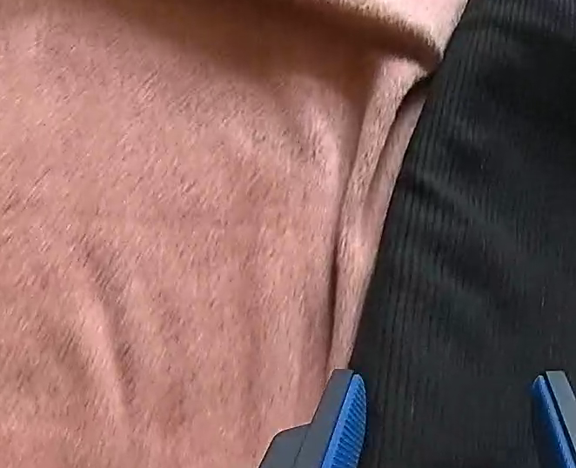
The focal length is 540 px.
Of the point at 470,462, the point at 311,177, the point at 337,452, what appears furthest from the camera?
the point at 311,177

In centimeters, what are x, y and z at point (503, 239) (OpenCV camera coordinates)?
(5.7, 0.1, 13.4)

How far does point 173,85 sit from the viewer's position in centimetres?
14.4

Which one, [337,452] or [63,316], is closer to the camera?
[337,452]

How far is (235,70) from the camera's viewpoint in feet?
0.496

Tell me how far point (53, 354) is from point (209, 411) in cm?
4.0

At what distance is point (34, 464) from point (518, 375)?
0.396 ft

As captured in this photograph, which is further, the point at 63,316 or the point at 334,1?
the point at 334,1

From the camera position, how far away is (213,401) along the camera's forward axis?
0.402 feet

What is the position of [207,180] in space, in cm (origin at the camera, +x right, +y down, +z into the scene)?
(-2.2, -1.4, 13.9)

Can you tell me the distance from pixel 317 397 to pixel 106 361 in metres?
0.052

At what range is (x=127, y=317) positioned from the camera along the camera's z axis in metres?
0.123

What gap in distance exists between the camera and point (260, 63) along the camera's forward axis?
0.505ft

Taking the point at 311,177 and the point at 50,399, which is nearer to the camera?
the point at 50,399

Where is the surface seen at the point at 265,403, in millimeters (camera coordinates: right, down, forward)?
(-7, 40, 125)

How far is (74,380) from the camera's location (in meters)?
0.115

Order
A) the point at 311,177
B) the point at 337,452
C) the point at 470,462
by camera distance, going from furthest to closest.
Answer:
the point at 311,177 > the point at 470,462 > the point at 337,452

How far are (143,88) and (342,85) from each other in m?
0.060

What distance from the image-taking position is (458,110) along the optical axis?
0.500 ft

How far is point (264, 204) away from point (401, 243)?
3.8cm

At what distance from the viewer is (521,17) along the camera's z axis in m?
0.158

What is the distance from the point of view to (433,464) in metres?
0.109
